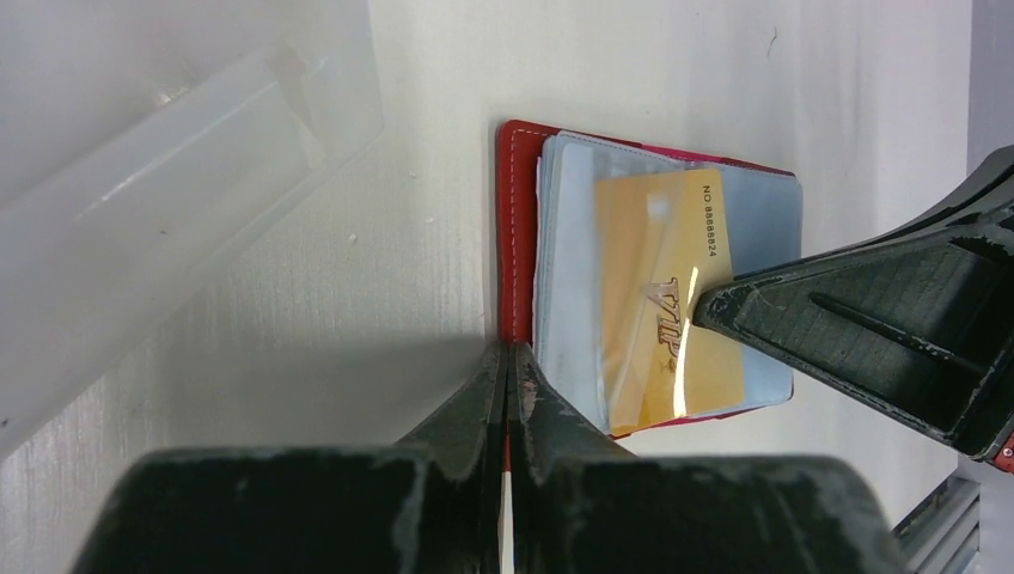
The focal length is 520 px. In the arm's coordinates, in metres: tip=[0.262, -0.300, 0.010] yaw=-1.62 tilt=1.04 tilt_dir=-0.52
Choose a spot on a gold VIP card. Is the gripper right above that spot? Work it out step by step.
Gold VIP card: at (670, 361)
Spot straight below the gripper: (502, 352)
Error right in the picture ≈ 0.059 m
Error up in the picture ≈ -0.006 m
Picture right, in the arm's axes = (cos(yaw), sin(yaw)) = (cos(-1.62), sin(-1.62)) = (-0.049, -0.999)
Picture up, in the arm's axes = (-sin(yaw), cos(yaw)) = (0.999, -0.049)
Move = error right × picture right + error up × picture up = 0.059 × (-0.049, -0.999) + (-0.006) × (0.999, -0.049) = (-0.009, -0.059) m
Target = tip + move = (0.262, -0.300) + (-0.009, -0.059) = (0.253, -0.359) m
Length of the move = √((-0.009)² + (-0.059)²) = 0.060 m
Lined up (within 0.02 m)? 0.060 ≥ 0.02, so no
